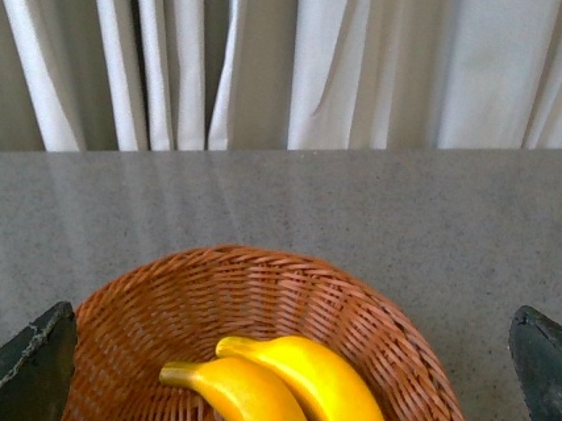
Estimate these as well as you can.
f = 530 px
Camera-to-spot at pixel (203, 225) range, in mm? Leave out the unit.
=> 512
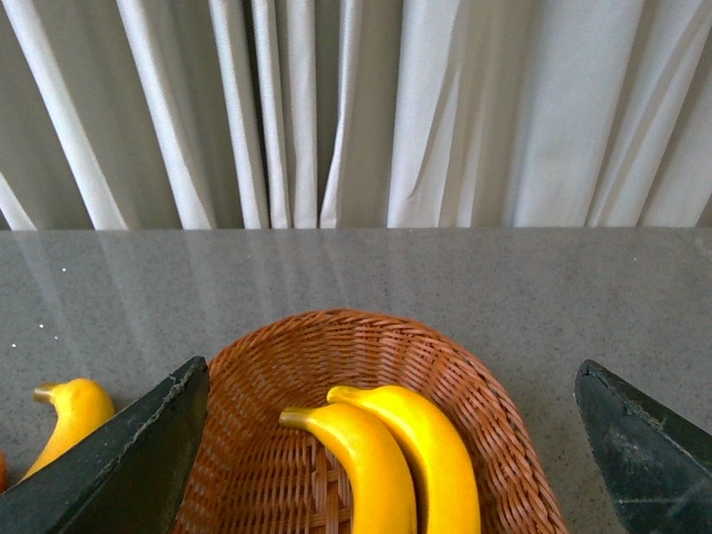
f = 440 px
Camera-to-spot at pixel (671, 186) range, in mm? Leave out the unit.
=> 590
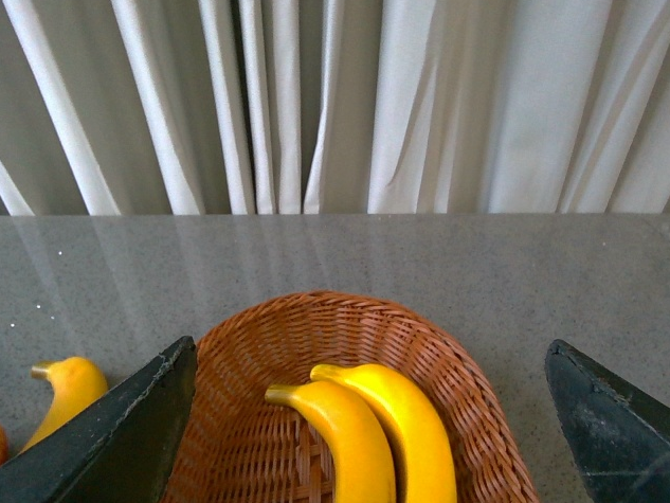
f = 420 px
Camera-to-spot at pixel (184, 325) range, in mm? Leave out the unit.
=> 443
